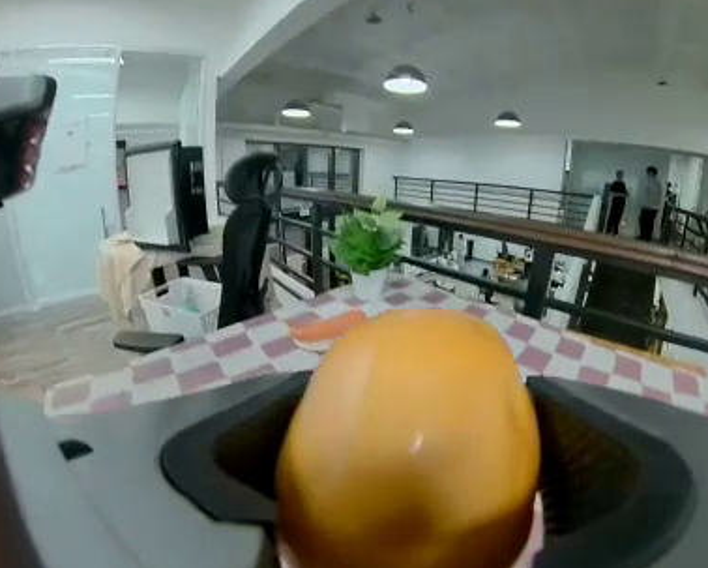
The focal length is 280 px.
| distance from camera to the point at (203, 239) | 144 cm. |
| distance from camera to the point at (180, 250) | 118 cm. |
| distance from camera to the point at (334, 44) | 359 cm. |
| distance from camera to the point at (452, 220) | 91 cm. |
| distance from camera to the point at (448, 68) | 403 cm. |
